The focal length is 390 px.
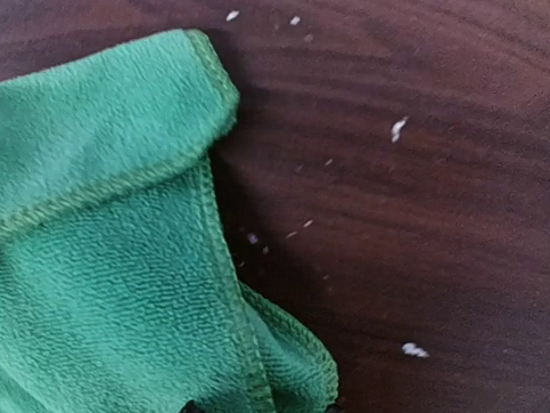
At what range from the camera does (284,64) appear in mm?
119

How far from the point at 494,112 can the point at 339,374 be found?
3.88 inches

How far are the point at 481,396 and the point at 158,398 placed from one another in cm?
10.3

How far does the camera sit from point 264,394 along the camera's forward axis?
0.091 metres

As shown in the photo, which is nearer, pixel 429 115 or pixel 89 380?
pixel 89 380

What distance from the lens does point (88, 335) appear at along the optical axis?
0.306 feet

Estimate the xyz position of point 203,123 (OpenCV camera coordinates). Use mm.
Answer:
(-20, -24, 108)

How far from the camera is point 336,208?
115 mm

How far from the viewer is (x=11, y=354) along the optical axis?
90 mm

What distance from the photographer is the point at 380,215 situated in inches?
4.47

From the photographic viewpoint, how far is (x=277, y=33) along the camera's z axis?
11.9 cm

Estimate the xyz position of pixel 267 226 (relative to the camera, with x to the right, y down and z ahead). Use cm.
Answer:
(-0.2, 0.6, 11.6)

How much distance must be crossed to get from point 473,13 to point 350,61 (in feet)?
0.171

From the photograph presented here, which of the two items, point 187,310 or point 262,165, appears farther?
point 262,165

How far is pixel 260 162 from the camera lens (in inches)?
4.62

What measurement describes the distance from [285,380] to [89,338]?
2.18 inches

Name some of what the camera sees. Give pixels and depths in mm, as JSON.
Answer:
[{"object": "green towel", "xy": [89, 286], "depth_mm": 94}]
